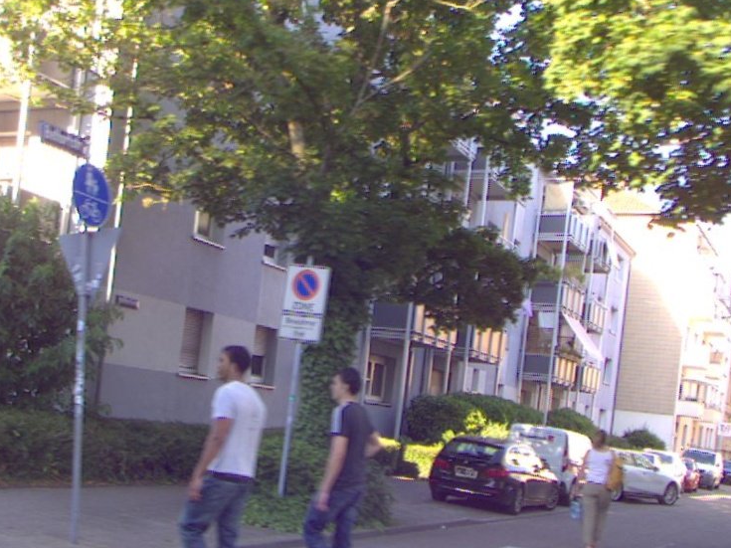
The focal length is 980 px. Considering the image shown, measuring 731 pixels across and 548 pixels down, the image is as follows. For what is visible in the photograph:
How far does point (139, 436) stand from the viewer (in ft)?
49.1

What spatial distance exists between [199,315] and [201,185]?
22.9 ft

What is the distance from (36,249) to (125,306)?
4405 millimetres

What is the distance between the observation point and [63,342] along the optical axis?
14704 mm

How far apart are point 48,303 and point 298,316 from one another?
4.05 m

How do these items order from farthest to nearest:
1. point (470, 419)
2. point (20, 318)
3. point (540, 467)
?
point (470, 419), point (540, 467), point (20, 318)

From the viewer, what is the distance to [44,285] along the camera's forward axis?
1367 centimetres

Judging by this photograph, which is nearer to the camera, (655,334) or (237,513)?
(237,513)

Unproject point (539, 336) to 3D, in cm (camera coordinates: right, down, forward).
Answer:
(697, 251, 4064)

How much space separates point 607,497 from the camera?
1383cm

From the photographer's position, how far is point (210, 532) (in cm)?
654

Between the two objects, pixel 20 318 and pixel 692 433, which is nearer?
pixel 20 318

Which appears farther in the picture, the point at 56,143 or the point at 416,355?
the point at 416,355

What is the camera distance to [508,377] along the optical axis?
131 ft

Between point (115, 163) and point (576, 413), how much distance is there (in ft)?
107

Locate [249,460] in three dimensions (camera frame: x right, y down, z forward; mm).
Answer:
(-800, 1225, 6587)

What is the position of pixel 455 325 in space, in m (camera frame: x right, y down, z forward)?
(1.67, 0.97, 18.99)

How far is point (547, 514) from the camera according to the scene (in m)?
21.6

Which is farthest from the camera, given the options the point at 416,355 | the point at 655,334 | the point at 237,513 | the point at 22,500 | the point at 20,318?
the point at 655,334

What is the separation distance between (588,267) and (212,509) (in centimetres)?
4201

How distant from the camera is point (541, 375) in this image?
40.4 m

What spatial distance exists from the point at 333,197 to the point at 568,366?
29104 mm

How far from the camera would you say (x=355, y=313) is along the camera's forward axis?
1414 centimetres
